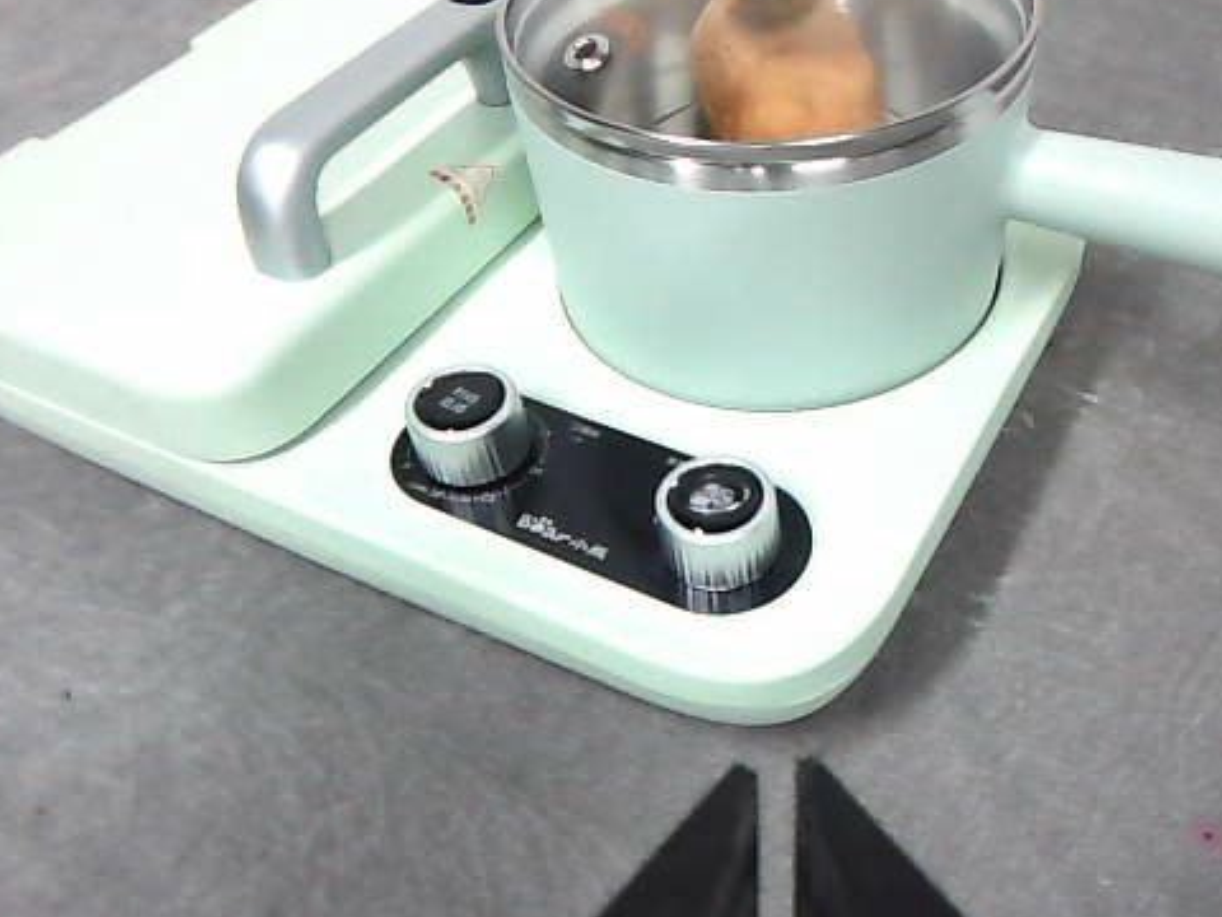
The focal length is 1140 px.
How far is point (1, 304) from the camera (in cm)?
35.4
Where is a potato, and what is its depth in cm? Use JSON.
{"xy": [782, 70], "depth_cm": 33.5}
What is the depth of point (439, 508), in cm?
33.3
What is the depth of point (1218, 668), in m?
0.354
